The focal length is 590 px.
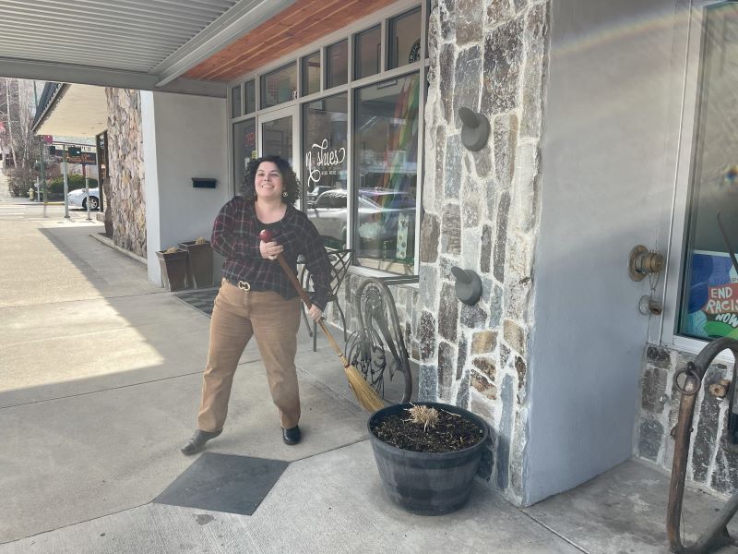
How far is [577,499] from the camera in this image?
2.81 meters

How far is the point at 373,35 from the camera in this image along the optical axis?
17.5ft

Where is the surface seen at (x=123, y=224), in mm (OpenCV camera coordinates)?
(-5025, -1065, 12039)

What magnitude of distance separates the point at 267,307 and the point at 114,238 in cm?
1080

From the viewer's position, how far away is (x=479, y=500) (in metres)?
2.79

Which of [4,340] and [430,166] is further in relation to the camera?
[4,340]

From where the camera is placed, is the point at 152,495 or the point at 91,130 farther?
the point at 91,130

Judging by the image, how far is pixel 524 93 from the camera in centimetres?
253

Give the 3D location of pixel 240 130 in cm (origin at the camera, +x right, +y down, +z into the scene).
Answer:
(-177, -201, 809)

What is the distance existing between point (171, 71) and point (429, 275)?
16.3 feet

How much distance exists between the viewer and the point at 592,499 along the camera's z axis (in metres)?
2.81

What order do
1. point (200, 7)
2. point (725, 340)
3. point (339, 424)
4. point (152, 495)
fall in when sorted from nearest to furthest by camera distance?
point (725, 340) < point (152, 495) < point (339, 424) < point (200, 7)

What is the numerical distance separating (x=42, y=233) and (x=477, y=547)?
16123mm

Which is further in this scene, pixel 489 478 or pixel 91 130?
pixel 91 130

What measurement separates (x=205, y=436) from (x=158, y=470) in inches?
12.4

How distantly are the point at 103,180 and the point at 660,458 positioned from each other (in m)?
18.2

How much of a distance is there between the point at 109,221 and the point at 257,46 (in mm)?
9738

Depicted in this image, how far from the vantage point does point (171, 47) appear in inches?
241

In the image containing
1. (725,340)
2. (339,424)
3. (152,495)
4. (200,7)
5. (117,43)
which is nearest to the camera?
(725,340)

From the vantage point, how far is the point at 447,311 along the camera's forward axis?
3064 millimetres

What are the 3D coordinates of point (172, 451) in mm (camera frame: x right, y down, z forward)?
(-1107, 977, 3311)

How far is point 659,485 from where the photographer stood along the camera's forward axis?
2910mm

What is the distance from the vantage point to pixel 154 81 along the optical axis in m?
7.32
